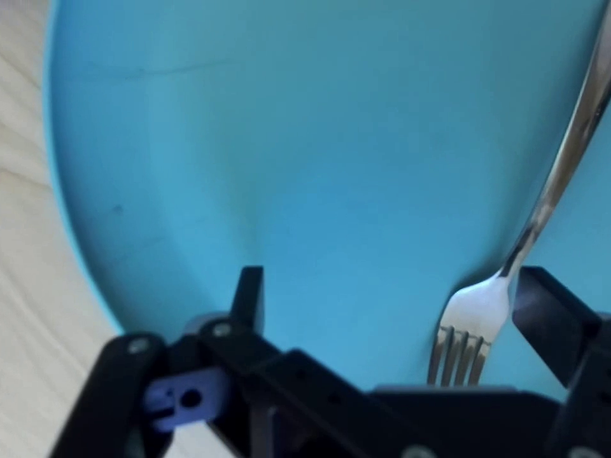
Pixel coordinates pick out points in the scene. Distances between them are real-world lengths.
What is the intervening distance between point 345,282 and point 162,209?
0.239ft

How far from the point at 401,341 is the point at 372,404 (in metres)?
0.11

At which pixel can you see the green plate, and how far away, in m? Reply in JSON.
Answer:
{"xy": [335, 158], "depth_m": 0.169}

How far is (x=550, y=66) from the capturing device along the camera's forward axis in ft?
0.55

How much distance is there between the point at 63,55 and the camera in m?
0.15

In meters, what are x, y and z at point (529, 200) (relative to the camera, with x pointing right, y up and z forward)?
(0.084, 0.011, 0.177)

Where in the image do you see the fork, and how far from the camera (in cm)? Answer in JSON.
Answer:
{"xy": [557, 184], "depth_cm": 17.5}

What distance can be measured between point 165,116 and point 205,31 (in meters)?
0.03

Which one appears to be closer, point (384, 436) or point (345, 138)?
point (384, 436)

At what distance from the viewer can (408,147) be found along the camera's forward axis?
17.0 centimetres

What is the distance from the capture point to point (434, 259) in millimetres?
179

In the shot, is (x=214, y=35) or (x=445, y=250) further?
(x=445, y=250)

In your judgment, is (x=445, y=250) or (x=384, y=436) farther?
(x=445, y=250)

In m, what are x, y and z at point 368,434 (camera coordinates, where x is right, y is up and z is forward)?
(0.010, -0.033, 0.074)

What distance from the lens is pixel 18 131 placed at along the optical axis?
0.16 m

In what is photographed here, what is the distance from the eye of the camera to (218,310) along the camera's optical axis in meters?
0.18

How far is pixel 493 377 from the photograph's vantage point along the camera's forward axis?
18.9cm

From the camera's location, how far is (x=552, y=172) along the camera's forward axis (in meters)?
0.17

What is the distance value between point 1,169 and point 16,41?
0.143 ft
